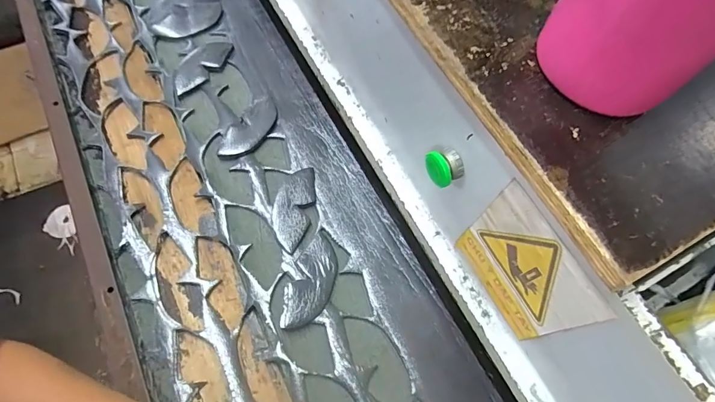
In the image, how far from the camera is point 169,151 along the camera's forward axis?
0.659m

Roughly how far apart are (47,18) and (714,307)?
1.084m

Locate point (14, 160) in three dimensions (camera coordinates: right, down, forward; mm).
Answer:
(-1627, -193, 1915)

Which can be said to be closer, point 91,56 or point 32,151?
point 91,56

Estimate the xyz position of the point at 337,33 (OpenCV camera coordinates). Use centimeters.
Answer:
(-3.1, -25.4, 61.0)

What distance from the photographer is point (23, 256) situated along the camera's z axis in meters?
1.630

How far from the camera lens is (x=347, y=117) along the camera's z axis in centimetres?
59.1

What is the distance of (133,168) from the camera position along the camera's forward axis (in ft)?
2.102

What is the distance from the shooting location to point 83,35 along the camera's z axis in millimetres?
773

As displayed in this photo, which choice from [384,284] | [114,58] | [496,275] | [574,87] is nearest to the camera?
[574,87]

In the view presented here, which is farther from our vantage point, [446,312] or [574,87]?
[446,312]

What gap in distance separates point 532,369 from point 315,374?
260mm

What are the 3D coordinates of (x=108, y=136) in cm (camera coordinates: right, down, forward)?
(-41.6, -10.8, 67.4)

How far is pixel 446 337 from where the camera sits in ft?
1.784

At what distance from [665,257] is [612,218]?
43 millimetres

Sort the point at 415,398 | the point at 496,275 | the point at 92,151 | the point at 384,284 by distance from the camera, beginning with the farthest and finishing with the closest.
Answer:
1. the point at 92,151
2. the point at 384,284
3. the point at 415,398
4. the point at 496,275

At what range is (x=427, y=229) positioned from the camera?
51.5 centimetres

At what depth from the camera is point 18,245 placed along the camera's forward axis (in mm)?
1645

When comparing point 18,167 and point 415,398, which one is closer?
point 415,398

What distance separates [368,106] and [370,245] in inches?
7.98

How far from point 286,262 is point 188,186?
0.216 m

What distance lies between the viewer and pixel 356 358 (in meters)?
0.536

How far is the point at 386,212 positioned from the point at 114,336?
1.311 feet
